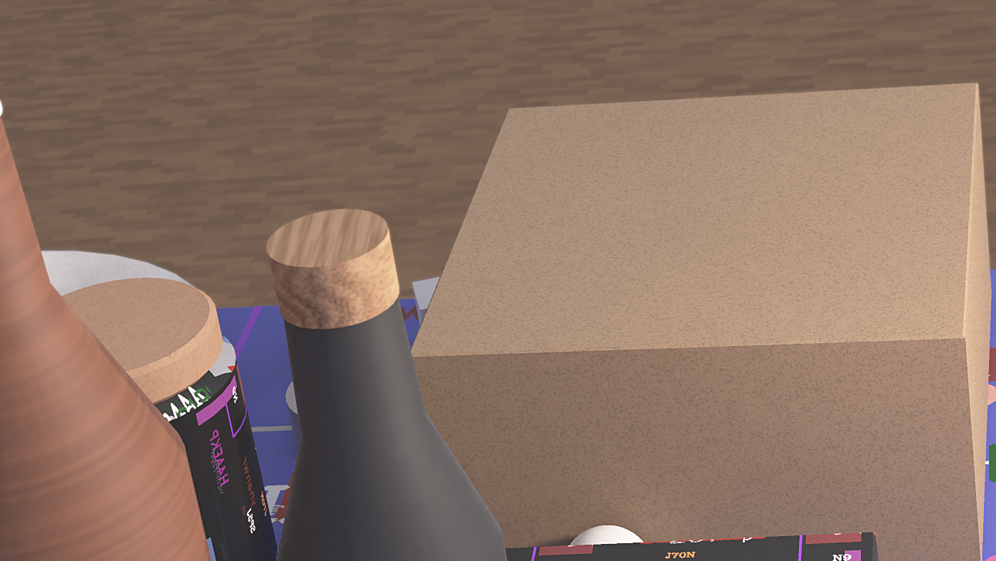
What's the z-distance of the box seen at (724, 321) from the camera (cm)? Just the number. 86.2
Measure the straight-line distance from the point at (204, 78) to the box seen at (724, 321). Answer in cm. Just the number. 214.6
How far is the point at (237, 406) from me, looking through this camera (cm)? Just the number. 89.9
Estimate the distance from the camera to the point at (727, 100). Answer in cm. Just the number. 101.4
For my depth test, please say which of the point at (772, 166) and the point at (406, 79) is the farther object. point at (406, 79)
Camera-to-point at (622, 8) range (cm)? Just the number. 296.3
